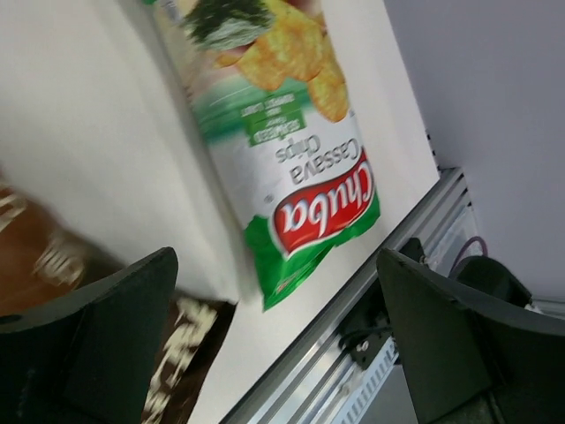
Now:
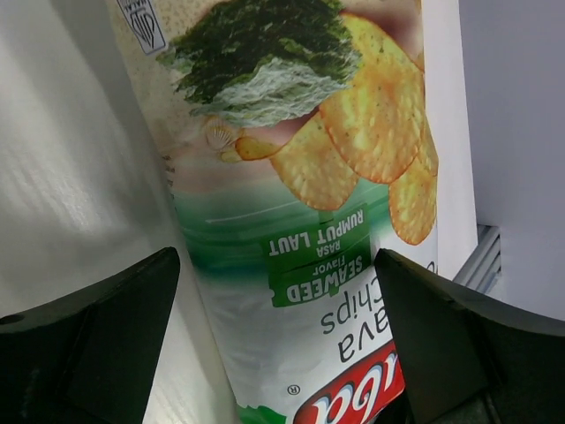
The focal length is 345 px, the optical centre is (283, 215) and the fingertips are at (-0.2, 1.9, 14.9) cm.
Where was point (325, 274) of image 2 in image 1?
[274, 126]
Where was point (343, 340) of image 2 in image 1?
[293, 169]
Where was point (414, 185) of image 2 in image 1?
[324, 85]
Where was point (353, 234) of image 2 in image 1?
[289, 106]
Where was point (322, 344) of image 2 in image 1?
[279, 168]
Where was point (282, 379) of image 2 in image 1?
[262, 192]
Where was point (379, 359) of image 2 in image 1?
[322, 190]
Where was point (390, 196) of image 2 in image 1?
[309, 89]
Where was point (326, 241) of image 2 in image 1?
[271, 106]
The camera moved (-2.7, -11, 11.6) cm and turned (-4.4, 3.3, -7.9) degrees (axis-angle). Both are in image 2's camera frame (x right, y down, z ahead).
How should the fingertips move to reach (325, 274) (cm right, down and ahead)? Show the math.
Match in image 1: (274, 126)
Lens distortion: small
Corrected for the turn = (274, 126) rotated by (4.4, -3.3, 7.9) degrees = (268, 95)
Parallax in y = 95 − 274 = -179 px
Pixels from centre = 95 − 215 = -120 px
Depth = (focal length × move down − pixels from centre × move ahead) ÷ parallax = (345 × (-11) − (-120) × 11.6) ÷ (-179) = (-3795 − (-1392)) ÷ (-179) = -2403 ÷ (-179) = 13.4 cm
Right of the camera = (x − centre x) × depth ÷ focal length = (325 − 283) × 13.4 ÷ 345 = 1.6 cm
Down from the camera = (y − centre y) × depth ÷ focal length = (274 − 215) × 13.4 ÷ 345 = 2.3 cm
From the fingertips = (right, down, depth) − fingertips = (1.6, 2.3, 13.4) − (-0.2, 1.9, 14.9) = (1.8, 0.4, -1.5) cm
Between the fingers? yes
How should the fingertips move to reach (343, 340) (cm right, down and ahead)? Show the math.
Match in image 1: (293, 169)
Lens distortion: small
Corrected for the turn = (293, 169) rotated by (4.4, -3.3, 7.9) degrees = (281, 142)
Parallax in y = 142 − 340 = -198 px
Pixels from centre = 142 − 215 = -73 px
Depth = (focal length × move down − pixels from centre × move ahead) ÷ parallax = (345 × (-11) − (-73) × 11.6) ÷ (-198) = (-3795 − (-846.8)) ÷ (-198) = -2948.2 ÷ (-198) = 14.9 cm
Right of the camera = (x − centre x) × depth ÷ focal length = (343 − 283) × 14.9 ÷ 345 = 2.6 cm
Down from the camera = (y − centre y) × depth ÷ focal length = (340 − 215) × 14.9 ÷ 345 = 5.4 cm
From the fingertips = (right, down, depth) − fingertips = (2.6, 5.4, 14.9) − (-0.2, 1.9, 14.9) = (2.8, 3.5, 0.0) cm
Between the fingers? no
